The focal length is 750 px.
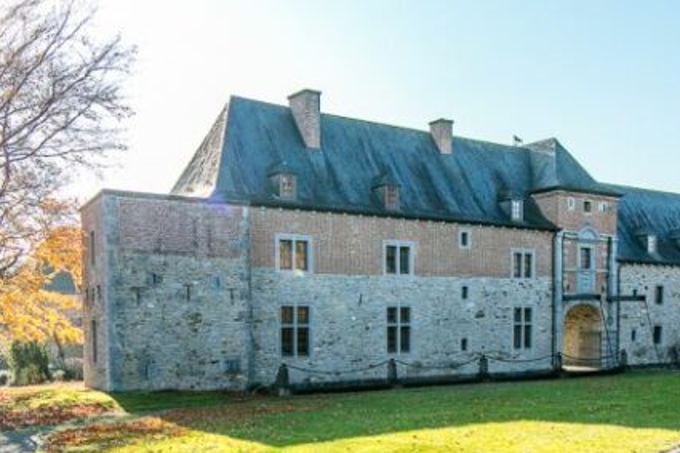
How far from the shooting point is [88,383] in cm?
2463

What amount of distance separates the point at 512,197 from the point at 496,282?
3.69 m

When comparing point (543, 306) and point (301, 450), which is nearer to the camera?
point (301, 450)

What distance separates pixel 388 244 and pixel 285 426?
11.9 m

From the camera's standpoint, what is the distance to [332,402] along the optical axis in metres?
21.0

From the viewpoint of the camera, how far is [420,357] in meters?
27.7

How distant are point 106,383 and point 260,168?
789 centimetres

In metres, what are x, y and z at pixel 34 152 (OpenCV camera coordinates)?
(-8.49, -2.19, 22.15)

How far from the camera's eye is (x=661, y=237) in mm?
36537

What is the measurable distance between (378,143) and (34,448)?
1751 cm

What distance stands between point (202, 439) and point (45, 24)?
42.6ft

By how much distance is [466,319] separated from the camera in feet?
94.3

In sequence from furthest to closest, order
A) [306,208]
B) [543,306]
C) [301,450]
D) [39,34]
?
[543,306]
[306,208]
[39,34]
[301,450]

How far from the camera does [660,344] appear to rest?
34554 mm

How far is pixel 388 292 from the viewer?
26.9 meters

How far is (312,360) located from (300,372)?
54 cm

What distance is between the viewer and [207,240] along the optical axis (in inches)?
927

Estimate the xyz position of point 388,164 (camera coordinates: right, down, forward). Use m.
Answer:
(1.95, -2.46, 28.59)

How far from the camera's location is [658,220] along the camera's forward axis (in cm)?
3741

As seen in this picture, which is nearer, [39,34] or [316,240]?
[39,34]

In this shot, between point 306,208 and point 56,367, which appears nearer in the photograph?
point 306,208

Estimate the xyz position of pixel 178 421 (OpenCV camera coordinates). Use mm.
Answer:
(-3416, 4171, 17577)

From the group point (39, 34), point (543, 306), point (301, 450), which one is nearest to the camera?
point (301, 450)
